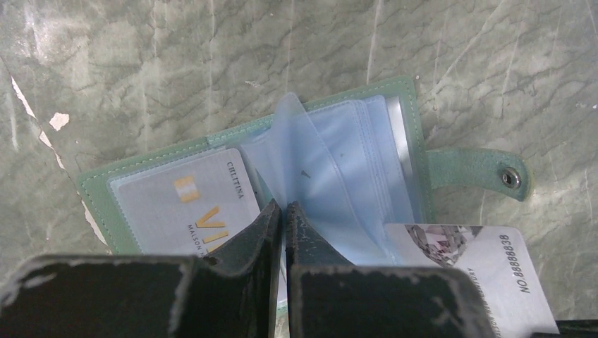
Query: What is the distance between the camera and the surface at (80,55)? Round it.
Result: Around 5 in.
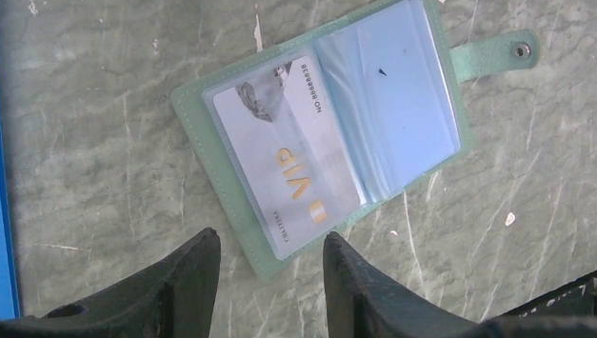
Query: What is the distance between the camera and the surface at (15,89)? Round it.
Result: Around 6 in.
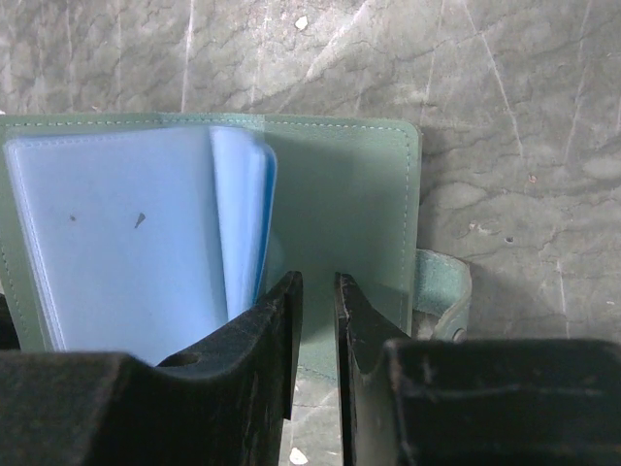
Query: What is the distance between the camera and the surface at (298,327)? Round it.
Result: Around 6 in.
